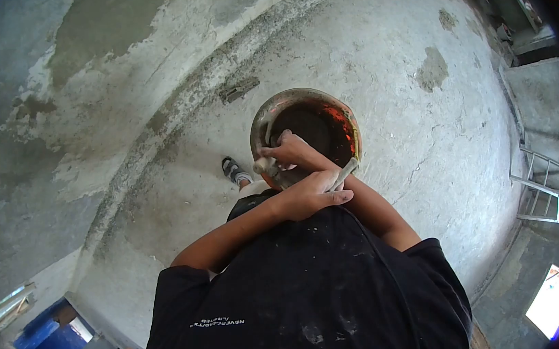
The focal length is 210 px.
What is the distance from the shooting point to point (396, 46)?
1.254 metres

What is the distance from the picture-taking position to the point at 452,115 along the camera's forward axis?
4.298ft

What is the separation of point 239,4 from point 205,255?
1.306 m

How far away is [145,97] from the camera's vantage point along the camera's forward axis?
103.0 centimetres

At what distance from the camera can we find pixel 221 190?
144.9cm

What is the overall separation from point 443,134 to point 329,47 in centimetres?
114.9

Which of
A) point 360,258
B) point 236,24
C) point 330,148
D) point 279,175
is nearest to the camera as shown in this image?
point 360,258

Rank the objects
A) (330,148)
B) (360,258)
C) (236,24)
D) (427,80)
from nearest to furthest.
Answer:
(360,258) → (330,148) → (236,24) → (427,80)

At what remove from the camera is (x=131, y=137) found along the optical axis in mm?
1208

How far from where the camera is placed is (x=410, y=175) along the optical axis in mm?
1402

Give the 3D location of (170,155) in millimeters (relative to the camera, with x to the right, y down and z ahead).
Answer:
(-800, -143, 1403)

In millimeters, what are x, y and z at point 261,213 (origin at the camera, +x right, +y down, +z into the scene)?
(-29, 64, 341)

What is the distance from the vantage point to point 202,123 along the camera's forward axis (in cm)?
138.7

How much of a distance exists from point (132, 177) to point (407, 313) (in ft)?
5.864

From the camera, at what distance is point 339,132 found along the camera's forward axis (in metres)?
0.620

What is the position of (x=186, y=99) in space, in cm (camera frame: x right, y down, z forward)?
(-63.7, -52.6, 129.6)

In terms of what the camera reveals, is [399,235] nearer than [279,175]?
Yes

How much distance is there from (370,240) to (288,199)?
5.68 inches

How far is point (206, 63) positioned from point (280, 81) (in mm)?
526

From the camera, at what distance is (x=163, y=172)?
1.417 metres

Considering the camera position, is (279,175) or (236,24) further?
(236,24)

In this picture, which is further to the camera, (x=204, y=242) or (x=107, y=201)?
(x=107, y=201)

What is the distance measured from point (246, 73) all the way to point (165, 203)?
1.133 m
